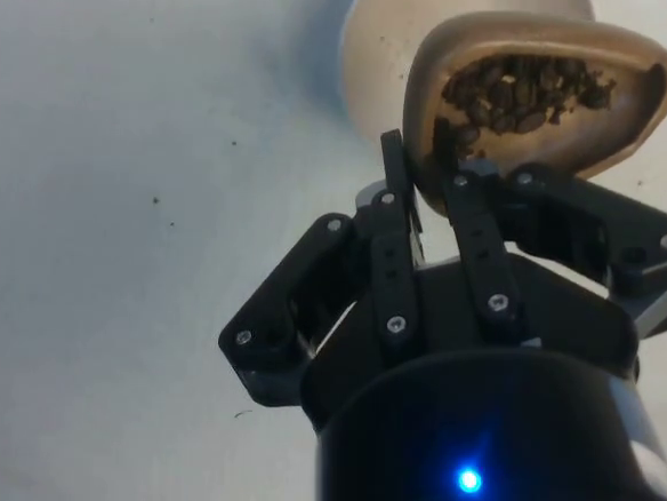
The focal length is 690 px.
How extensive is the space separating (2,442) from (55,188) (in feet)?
0.767

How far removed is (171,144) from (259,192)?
0.188 ft

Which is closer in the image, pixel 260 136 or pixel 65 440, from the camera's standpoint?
pixel 260 136

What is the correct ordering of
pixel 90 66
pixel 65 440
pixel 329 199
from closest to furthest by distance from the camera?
pixel 90 66 → pixel 329 199 → pixel 65 440

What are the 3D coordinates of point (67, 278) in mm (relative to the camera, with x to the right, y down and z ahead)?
(-169, 18, 445)

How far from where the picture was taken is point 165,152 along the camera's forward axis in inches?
15.69

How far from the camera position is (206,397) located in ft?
1.669

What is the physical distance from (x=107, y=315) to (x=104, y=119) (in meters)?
0.140

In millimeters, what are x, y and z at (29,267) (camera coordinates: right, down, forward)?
(-191, 10, 440)

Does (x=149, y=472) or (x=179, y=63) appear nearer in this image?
(x=179, y=63)

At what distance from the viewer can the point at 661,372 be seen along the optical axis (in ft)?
1.660

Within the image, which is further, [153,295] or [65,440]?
[65,440]

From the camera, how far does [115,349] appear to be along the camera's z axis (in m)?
0.480

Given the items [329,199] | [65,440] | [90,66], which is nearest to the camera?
[90,66]

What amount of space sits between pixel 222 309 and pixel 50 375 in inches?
5.40

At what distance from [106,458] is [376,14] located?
1.288 feet

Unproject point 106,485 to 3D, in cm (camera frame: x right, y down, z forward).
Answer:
(-18.2, 18.9, 56.0)

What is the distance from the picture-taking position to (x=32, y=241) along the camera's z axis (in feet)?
1.409

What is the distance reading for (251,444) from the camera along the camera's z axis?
0.539 metres

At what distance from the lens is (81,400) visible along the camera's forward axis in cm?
50.7

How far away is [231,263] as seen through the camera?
1.452ft

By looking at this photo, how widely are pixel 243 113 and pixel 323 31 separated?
63mm

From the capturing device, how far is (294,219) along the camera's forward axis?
42.6 centimetres
